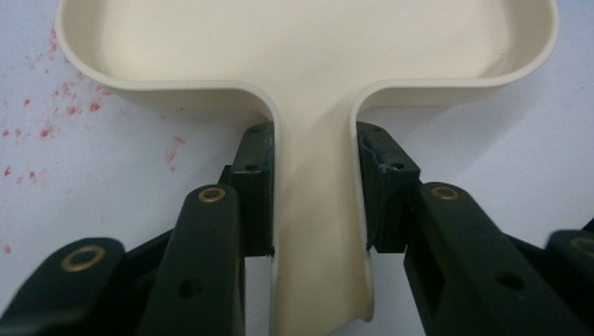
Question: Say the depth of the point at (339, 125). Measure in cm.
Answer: 10.8 cm

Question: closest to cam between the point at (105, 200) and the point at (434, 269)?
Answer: the point at (434, 269)

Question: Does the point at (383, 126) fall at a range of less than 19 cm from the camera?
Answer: yes

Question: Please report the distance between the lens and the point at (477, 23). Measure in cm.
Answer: 11.7 cm

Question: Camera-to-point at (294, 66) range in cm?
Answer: 11.5 cm

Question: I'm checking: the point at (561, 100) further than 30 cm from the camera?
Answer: no

